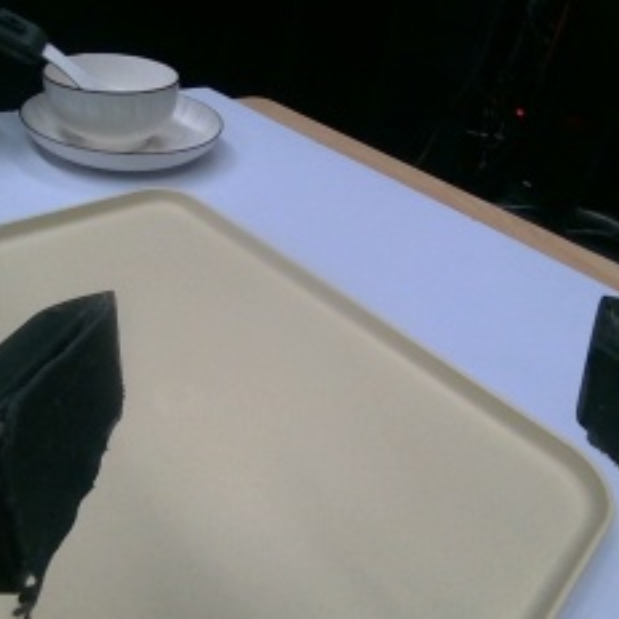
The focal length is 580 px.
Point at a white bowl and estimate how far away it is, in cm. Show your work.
Position in the image: (116, 113)
Opposite edges: (49, 102), (177, 102)
Size in the image = 177 - 49 = 128 px
Actual size ≈ 10.5 cm
Distance = focal length * actual size / size in the image = 580 * 10.5 / 128 = 47.6 cm
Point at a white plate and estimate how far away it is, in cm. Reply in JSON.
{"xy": [185, 140], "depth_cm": 54.8}
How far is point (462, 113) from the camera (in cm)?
160.8
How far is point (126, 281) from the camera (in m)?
0.374
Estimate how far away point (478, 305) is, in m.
0.416
